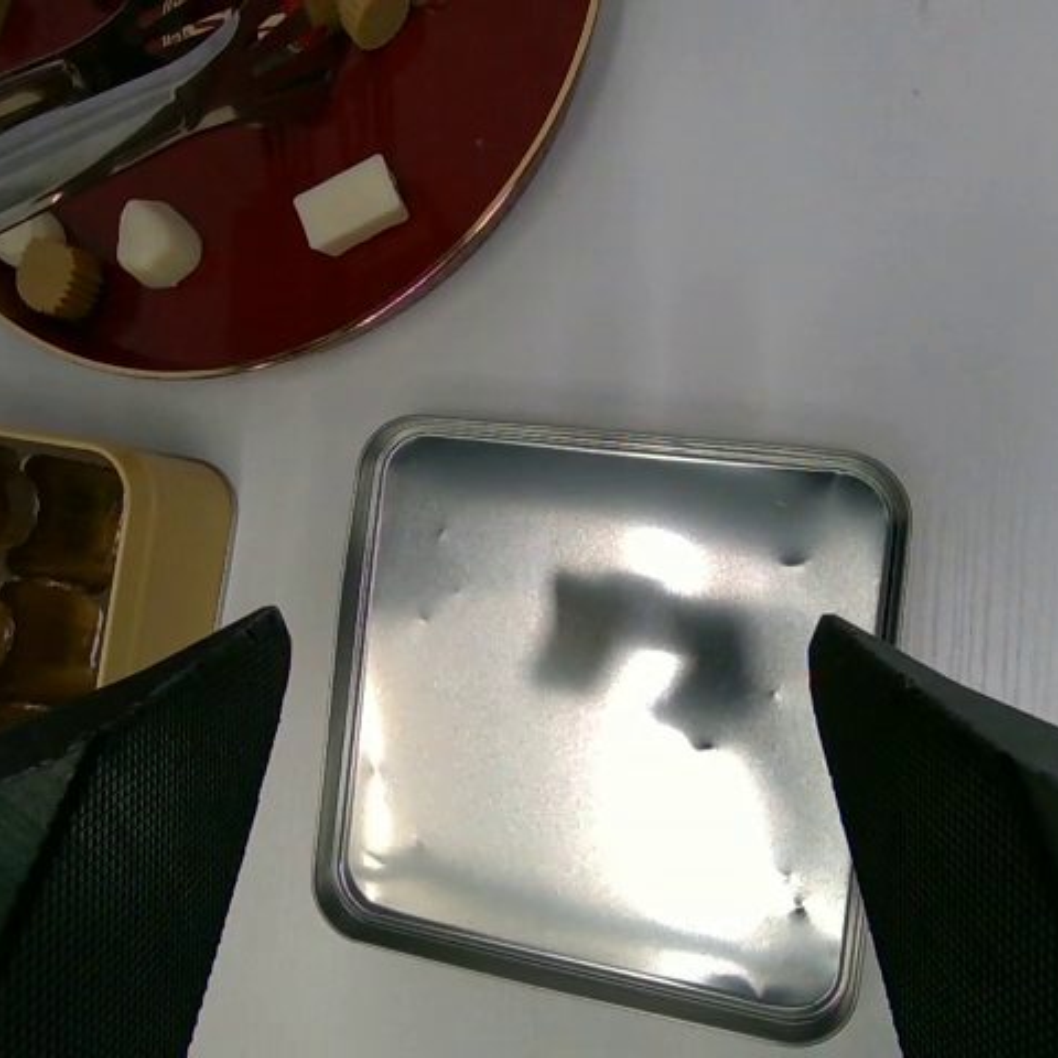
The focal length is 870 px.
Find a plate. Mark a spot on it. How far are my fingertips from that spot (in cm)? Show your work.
Where the fingertips would meet: pixel (544, 632), depth ≈ 14.9 cm
Plate: pixel (461, 100), depth ≈ 31.3 cm
Forward = object depth − fingertip depth = 31.3 − 14.9 = 16.4 cm
Right of the fingertips ≈ -3.3 cm
Down from the fingertips ≈ -17.4 cm
Distance = √(forward² + right² + down²) = √(16.4² + (-3.3)² + (-17.4)²) = 24.1 cm
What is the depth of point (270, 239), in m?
0.329
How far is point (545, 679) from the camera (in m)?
0.298
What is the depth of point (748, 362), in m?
0.289
